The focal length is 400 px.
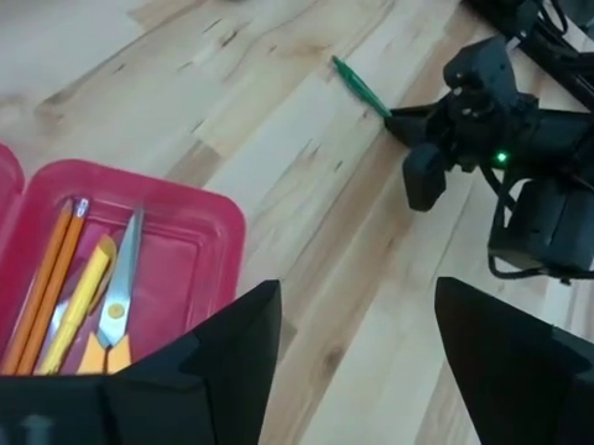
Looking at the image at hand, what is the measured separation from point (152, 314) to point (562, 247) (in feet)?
0.96

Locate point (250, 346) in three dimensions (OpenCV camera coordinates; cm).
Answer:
(-0.9, 2.4, 7.7)

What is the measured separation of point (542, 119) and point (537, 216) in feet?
0.27

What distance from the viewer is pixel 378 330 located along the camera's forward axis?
34.5cm

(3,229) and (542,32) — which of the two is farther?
(542,32)

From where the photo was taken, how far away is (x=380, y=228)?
1.269 feet

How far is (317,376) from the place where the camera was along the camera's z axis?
1.028 feet

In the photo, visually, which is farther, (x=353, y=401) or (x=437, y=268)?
(x=437, y=268)

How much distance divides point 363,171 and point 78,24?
286 millimetres

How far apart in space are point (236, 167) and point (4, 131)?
17.1 cm

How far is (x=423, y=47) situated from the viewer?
0.52 metres

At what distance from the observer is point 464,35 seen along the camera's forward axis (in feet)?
1.84

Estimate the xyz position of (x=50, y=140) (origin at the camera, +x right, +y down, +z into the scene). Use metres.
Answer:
(-0.186, -0.062, 0.311)

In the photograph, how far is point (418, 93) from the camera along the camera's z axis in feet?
1.57

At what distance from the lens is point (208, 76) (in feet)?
1.25

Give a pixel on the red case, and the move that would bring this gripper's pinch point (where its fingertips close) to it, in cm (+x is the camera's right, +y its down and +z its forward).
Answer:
(185,235), offset (-10.2, -1.0, 20.6)

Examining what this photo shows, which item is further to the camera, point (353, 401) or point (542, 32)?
point (542, 32)

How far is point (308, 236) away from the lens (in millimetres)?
357
